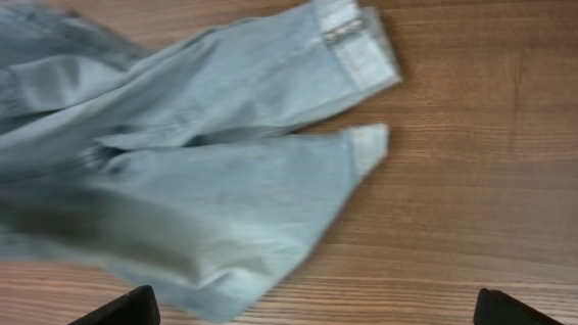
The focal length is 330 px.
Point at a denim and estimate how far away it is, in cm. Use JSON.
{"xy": [166, 189], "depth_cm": 36.8}
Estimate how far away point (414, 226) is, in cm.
33.3
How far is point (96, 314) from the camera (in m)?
0.073
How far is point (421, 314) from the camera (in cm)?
33.7
